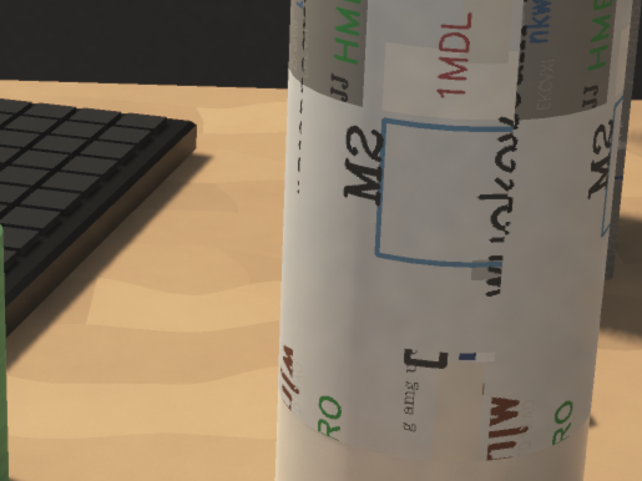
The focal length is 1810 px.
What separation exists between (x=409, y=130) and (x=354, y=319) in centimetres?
4.7

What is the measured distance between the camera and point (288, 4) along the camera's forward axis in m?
1.055

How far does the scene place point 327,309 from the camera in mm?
405

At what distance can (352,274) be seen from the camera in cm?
39.8

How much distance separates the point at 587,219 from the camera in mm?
400

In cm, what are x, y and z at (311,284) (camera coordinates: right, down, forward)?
(-0.2, 1.0, 40.8)

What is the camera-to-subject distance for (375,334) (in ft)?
1.309

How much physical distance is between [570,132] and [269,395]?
168 millimetres

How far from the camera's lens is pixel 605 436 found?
508 millimetres

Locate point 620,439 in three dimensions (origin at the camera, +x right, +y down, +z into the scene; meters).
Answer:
(0.083, 0.055, 0.507)

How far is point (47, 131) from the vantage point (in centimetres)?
69.3

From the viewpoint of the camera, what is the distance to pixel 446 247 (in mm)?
388

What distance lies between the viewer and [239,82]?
107.2 centimetres

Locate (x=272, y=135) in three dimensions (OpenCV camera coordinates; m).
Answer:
(-0.020, -0.044, 0.751)
